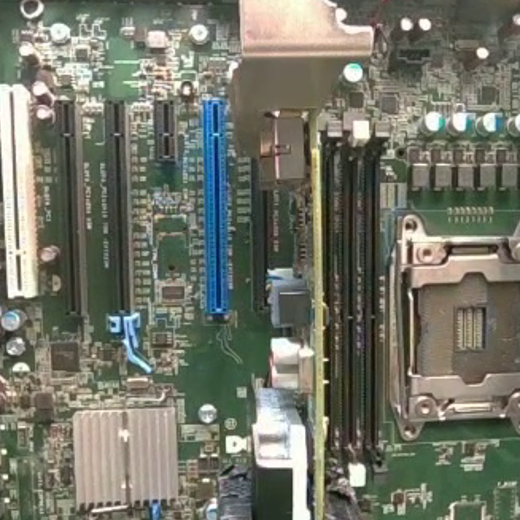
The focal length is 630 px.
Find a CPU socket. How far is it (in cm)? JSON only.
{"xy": [468, 296], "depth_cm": 28.5}
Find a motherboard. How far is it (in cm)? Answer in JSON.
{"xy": [135, 264], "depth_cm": 27.3}
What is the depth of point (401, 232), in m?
0.274
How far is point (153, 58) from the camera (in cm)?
26.6
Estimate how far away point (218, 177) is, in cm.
26.7
